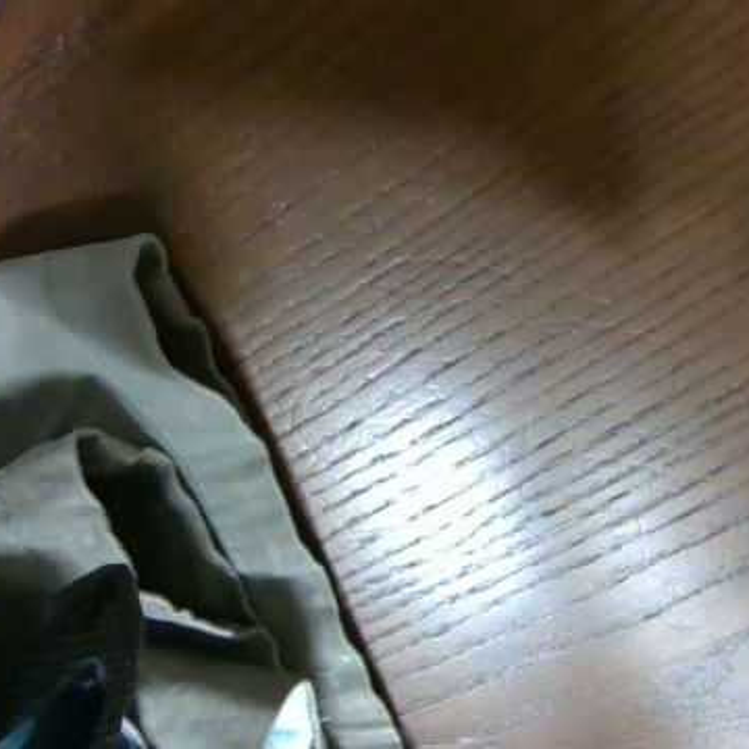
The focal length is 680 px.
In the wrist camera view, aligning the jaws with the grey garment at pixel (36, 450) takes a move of 8.5 centimeters to the left and 0.2 centimeters up.
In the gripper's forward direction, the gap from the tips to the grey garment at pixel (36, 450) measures 4.1 centimeters.
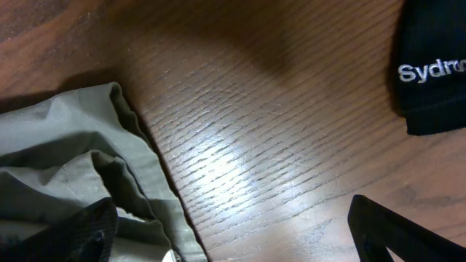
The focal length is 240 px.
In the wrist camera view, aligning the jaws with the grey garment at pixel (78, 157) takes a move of 8.3 centimeters to the left and 0.4 centimeters up.
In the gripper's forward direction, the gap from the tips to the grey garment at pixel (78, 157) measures 3.7 centimeters.
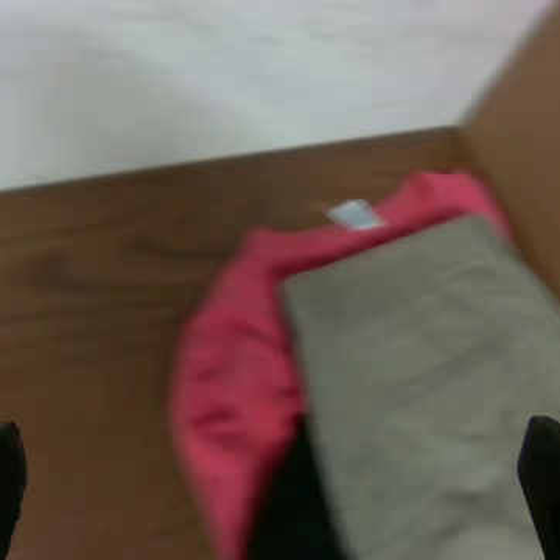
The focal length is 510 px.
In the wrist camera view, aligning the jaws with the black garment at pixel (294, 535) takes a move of 1.7 centimeters to the right and 22.3 centimeters down.
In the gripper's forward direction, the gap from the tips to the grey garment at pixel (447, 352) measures 27.3 centimeters.
